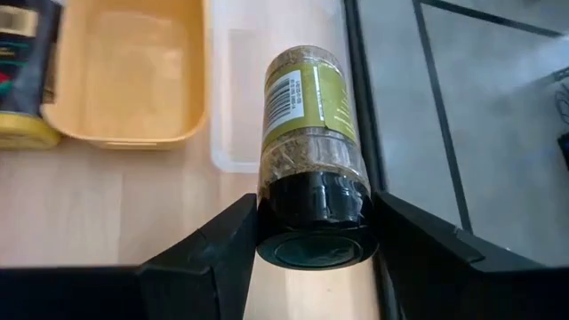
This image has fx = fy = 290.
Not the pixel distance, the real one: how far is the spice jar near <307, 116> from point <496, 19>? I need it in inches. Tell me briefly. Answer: Around 112.2 inches.
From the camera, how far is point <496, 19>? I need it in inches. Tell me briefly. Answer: I'd say 86.4 inches.
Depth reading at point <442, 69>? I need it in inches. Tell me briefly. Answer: It's about 71.0 inches away.
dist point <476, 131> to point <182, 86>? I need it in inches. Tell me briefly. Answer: 79.5 inches or so.
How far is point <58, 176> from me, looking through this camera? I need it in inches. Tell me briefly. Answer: The camera is 8.8 inches from point <58, 176>.
